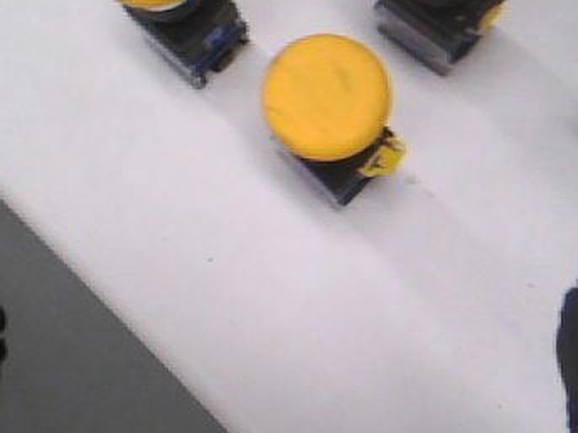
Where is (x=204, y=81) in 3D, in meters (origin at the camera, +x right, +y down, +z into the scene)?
(-0.032, -0.051, 0.312)

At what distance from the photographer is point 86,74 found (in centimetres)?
31.8

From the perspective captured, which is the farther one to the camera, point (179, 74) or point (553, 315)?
point (179, 74)

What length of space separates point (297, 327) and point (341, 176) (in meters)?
0.058

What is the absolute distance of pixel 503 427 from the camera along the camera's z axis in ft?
0.934

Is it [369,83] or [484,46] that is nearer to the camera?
[369,83]

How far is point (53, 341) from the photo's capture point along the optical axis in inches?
38.03

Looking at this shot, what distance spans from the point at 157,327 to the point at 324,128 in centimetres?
10.3

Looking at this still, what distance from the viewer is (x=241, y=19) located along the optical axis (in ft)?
0.977

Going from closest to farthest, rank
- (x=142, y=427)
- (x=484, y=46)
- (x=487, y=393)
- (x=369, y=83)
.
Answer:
(x=369, y=83)
(x=487, y=393)
(x=484, y=46)
(x=142, y=427)

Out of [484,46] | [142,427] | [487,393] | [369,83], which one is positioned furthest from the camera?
[142,427]

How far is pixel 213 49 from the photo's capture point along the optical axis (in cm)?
29.6

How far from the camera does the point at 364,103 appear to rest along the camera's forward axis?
0.241 metres

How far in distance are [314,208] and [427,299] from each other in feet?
0.168

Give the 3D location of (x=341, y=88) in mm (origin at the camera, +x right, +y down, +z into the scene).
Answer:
(16, -38, 242)

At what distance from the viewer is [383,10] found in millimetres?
288

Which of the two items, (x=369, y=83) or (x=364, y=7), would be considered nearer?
(x=369, y=83)

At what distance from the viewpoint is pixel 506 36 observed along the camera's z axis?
31.0cm

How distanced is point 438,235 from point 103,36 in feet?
0.495

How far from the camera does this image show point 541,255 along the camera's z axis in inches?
11.62

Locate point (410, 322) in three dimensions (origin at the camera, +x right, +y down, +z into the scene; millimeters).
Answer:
(42, 37, 293)

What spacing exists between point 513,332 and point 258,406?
3.57 inches

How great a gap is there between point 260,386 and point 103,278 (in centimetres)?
6.8
